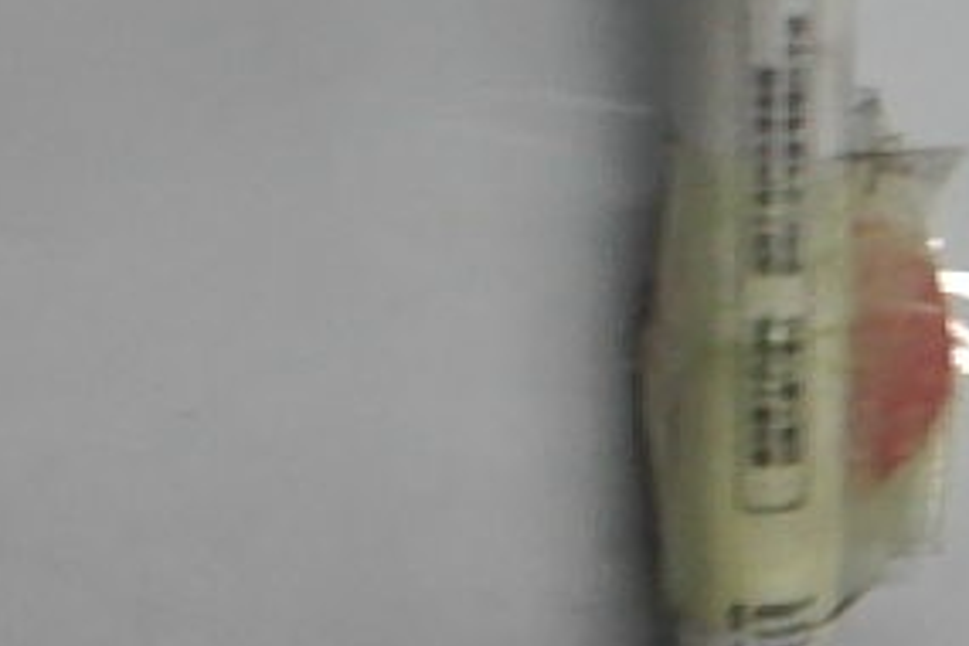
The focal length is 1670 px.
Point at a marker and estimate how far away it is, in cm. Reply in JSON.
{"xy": [793, 324], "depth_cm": 14.6}
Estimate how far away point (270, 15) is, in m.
0.160
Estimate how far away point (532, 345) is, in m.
0.168
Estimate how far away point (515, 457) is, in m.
0.170
